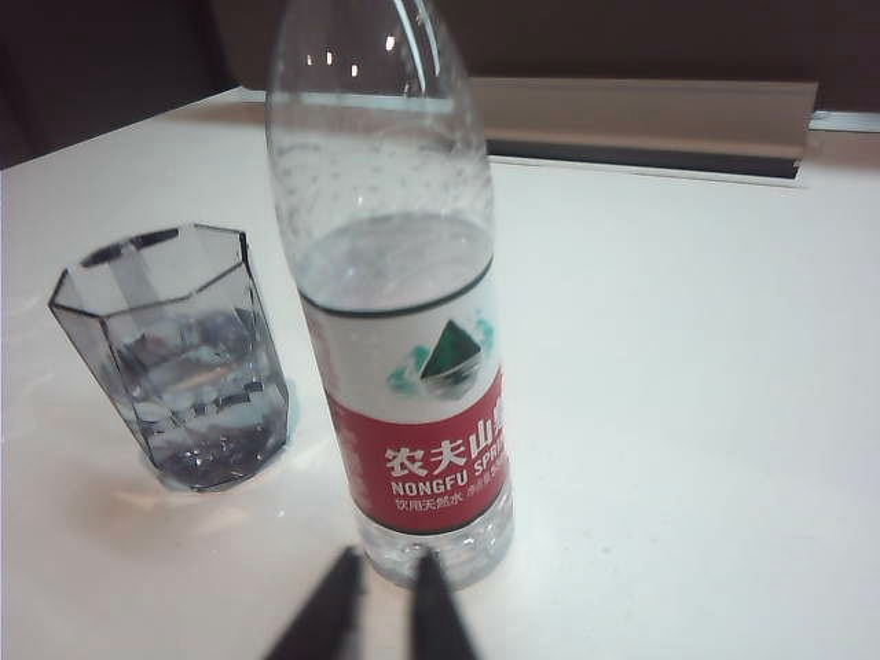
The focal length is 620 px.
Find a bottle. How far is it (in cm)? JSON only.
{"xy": [374, 129], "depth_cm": 15.5}
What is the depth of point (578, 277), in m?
0.426
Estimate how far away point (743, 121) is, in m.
0.596
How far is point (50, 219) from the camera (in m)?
0.631
